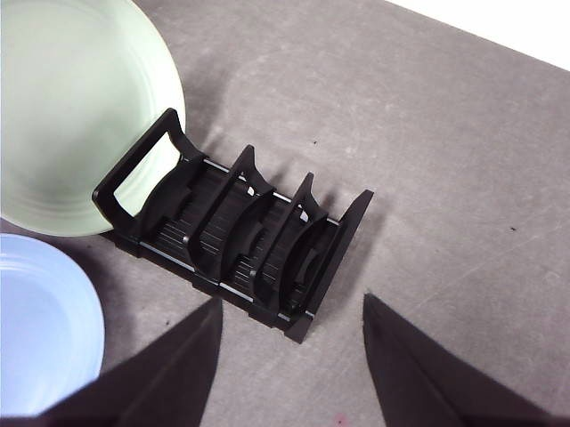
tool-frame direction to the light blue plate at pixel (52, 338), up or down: down
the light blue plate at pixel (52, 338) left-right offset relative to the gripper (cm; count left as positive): +18.4
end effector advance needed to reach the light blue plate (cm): 14.9
